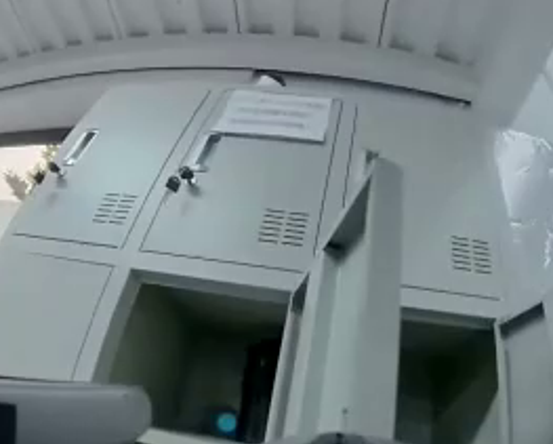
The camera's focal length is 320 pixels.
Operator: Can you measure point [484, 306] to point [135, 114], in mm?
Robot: 762 mm
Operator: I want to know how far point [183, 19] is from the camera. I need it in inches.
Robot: 64.4 in
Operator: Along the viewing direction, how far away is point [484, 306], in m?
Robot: 0.367 m
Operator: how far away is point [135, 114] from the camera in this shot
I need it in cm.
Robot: 69.2 cm
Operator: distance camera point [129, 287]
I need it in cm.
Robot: 45.0 cm
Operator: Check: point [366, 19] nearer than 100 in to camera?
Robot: yes
